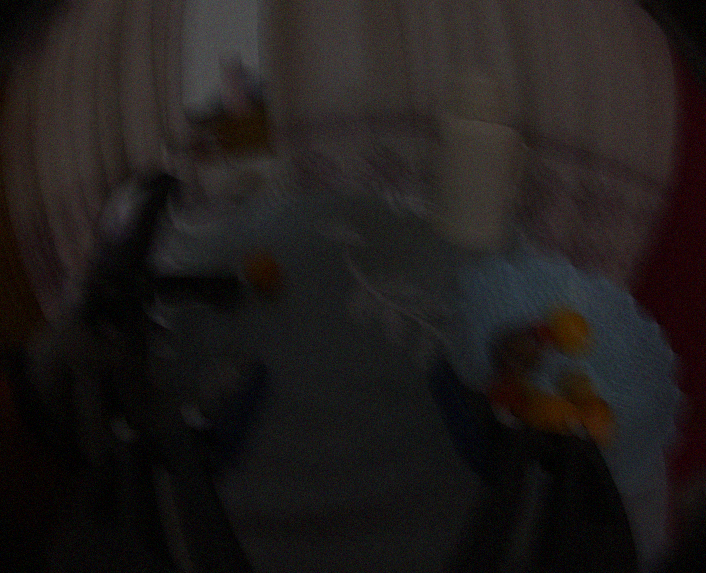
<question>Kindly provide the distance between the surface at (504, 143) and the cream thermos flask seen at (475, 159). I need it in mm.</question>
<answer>50 mm.</answer>
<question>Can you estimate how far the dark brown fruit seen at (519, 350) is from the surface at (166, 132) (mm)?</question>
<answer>862 mm.</answer>
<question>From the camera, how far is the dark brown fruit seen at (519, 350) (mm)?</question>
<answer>165 mm.</answer>
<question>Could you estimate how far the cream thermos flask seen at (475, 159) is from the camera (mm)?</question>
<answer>295 mm.</answer>
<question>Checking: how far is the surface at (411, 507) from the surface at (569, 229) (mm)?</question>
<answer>769 mm.</answer>
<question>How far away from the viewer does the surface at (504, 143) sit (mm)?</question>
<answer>273 mm.</answer>
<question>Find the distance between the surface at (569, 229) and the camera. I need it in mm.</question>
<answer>549 mm.</answer>
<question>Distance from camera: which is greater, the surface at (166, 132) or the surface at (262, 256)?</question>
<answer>The surface at (166, 132).</answer>
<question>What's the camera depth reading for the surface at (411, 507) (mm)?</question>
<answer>110 mm.</answer>
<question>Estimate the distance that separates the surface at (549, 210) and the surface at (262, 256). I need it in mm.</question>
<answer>710 mm.</answer>
